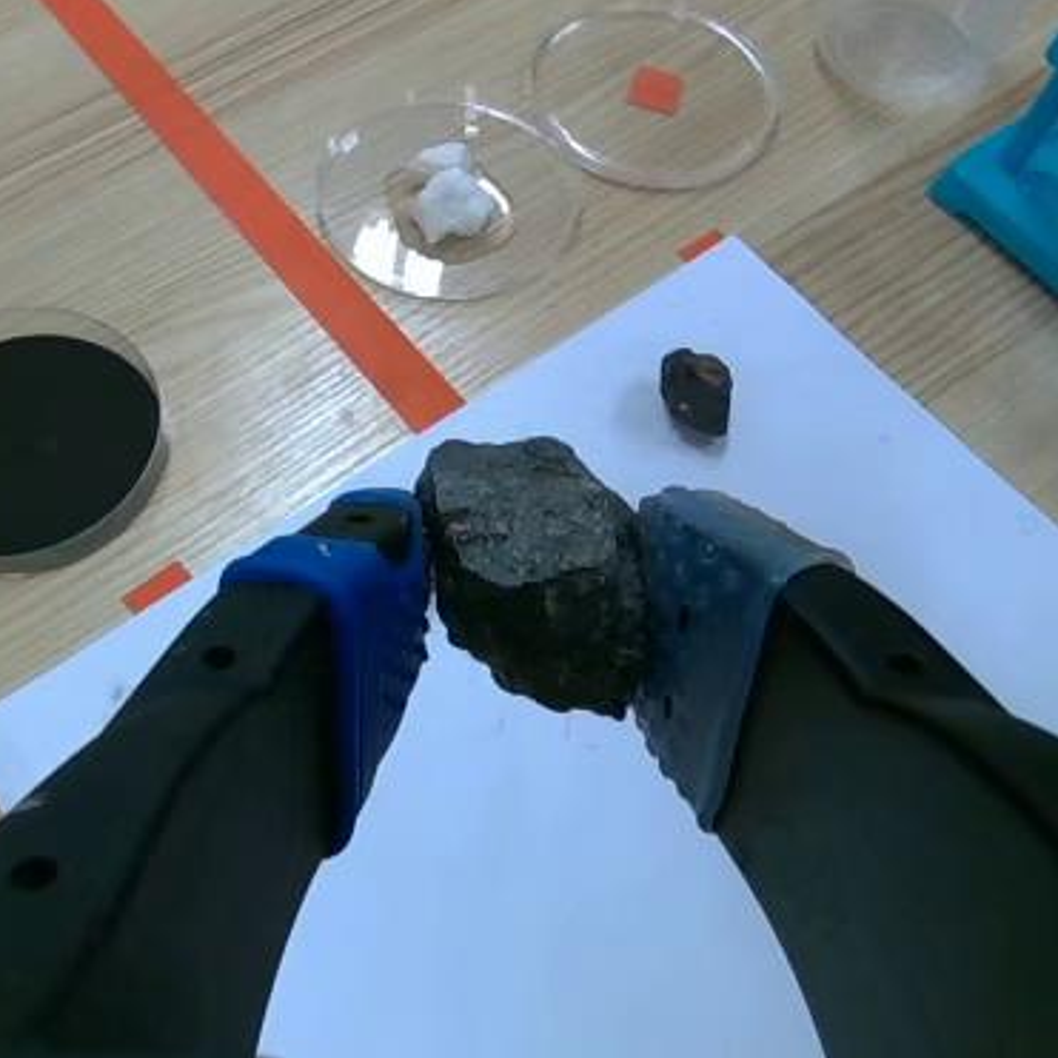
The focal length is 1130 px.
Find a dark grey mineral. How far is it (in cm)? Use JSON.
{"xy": [697, 380], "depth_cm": 33.3}
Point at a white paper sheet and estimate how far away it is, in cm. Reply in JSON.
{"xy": [540, 1013], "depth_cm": 27.1}
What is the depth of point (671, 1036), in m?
0.269
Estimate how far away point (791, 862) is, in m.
0.105
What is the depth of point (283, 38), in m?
0.418
